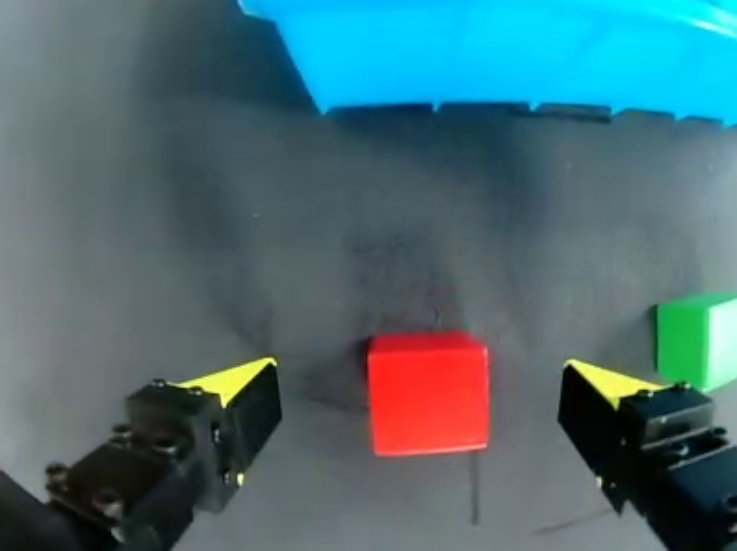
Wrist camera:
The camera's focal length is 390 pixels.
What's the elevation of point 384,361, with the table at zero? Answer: Its height is 26 millimetres.
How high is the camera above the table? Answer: The camera is at 122 millimetres.
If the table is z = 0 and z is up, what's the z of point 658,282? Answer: It's 0 millimetres up.
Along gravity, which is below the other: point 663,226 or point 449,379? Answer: It's point 663,226.
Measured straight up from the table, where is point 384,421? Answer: It's 27 millimetres up.
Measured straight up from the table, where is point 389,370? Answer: It's 26 millimetres up.
